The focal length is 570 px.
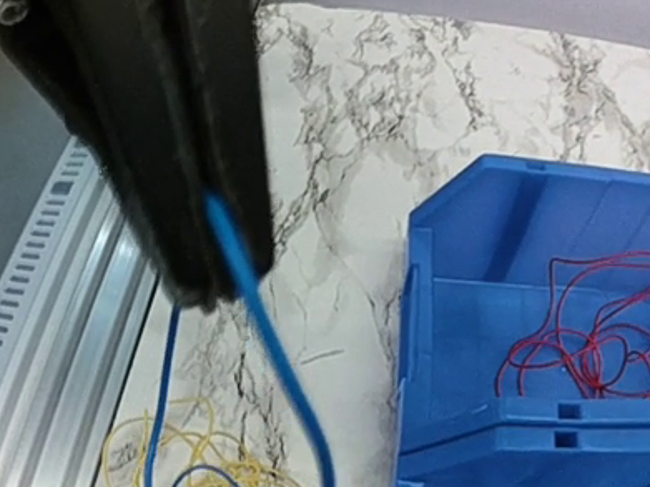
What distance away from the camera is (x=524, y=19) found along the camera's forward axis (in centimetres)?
65.3

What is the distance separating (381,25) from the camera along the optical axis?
0.586 meters

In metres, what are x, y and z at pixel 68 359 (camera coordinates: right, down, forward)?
(-0.172, 0.081, 0.358)

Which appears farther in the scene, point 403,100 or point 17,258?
point 403,100

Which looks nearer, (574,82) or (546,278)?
(546,278)

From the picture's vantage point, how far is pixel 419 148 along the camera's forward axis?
0.474 meters

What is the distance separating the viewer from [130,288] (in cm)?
39.2

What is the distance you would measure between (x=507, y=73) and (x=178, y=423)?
1.451 feet

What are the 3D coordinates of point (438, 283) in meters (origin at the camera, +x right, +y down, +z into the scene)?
(0.078, 0.027, 0.389)

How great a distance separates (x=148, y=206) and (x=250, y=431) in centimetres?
29.8

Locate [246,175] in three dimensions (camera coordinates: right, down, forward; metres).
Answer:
(-0.009, -0.008, 0.063)

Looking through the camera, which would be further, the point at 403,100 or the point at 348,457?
the point at 403,100

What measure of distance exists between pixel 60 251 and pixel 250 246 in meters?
0.395

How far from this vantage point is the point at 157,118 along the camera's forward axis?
2.29 inches

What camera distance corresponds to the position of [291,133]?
1.586 ft

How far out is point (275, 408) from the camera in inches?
13.45

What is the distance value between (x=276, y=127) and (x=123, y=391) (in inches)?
10.16

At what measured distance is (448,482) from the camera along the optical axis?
0.864ft

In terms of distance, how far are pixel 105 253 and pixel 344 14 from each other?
1.228 feet

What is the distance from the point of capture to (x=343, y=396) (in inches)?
13.68

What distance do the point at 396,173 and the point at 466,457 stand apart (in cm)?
26.8

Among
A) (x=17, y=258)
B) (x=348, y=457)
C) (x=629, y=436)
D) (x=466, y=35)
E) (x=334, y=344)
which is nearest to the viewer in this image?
(x=629, y=436)

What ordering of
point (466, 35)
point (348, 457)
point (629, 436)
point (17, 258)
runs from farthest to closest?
point (466, 35) → point (17, 258) → point (348, 457) → point (629, 436)
